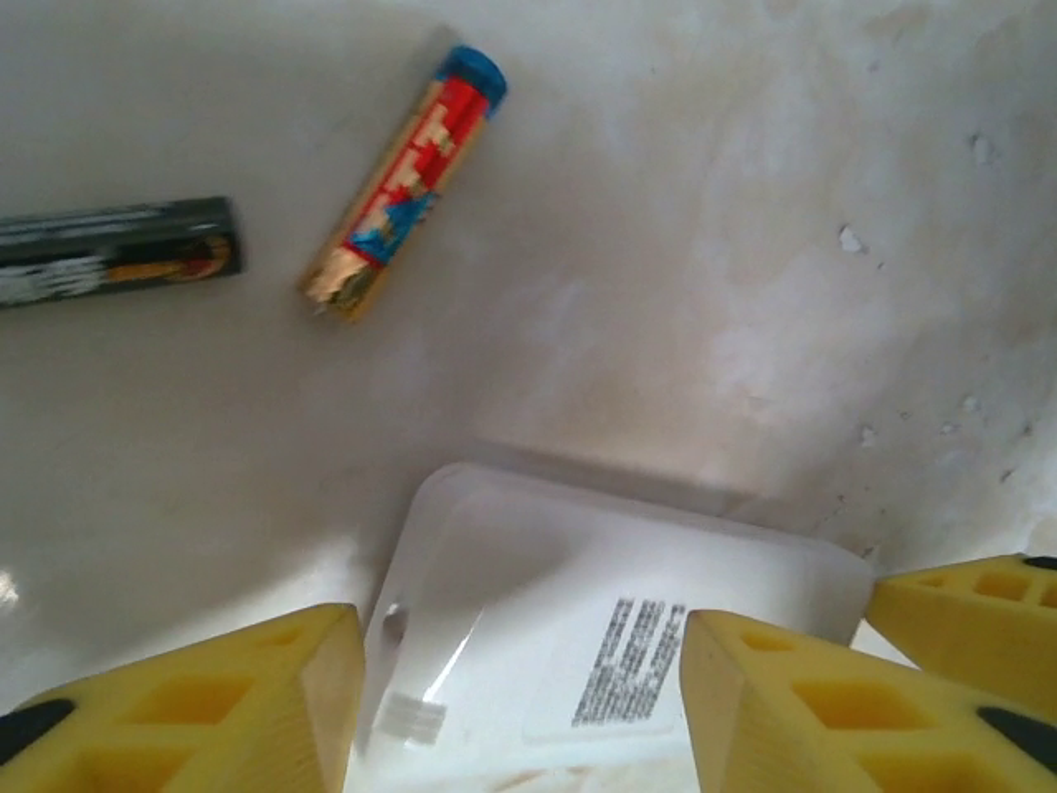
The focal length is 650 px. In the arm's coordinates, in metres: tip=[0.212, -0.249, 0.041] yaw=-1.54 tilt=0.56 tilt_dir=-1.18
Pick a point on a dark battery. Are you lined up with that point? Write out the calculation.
Dark battery: at (116, 256)
Spot straight below the gripper: (479, 592)
Gap right in the image ≈ -0.044 m
Gap up in the image ≈ 0.053 m
Image right, in the arm's axes = (cos(yaw), sin(yaw)) = (cos(-1.54), sin(-1.54)) = (0.031, -1.000)
Image up, in the arm's axes = (-sin(yaw), cos(yaw)) = (1.000, 0.031)
Move = gap right * image right + gap up * image up = -0.044 * (0.031, -1.000) + 0.053 * (1.000, 0.031) = (0.052, 0.046) m
New position = tip + move = (0.212, -0.249) + (0.052, 0.046) = (0.264, -0.203) m
Distance to move = sqrt(0.052^2 + 0.046^2) = 0.069 m
Lined up (within 0.02 m)? 0.069 >= 0.02, so no
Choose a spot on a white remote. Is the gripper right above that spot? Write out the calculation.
White remote: at (611, 612)
Spot straight below the gripper: (479, 592)
Gap right in the image ≈ 0.025 m
Gap up in the image ≈ -0.010 m
Image right, in the arm's axes = (cos(yaw), sin(yaw)) = (cos(-1.54), sin(-1.54)) = (0.031, -1.000)
Image up, in the arm's axes = (-sin(yaw), cos(yaw)) = (1.000, 0.031)
Move = gap right * image right + gap up * image up = 0.025 * (0.031, -1.000) + (-0.010) * (1.000, 0.031) = (-0.009, -0.025) m
New position = tip + move = (0.212, -0.249) + (-0.009, -0.025) = (0.203, -0.274) m
Distance to move = sqrt((-0.009)^2 + (-0.025)^2) = 0.027 m
Lined up (within 0.02 m)? 0.027 >= 0.02, so no
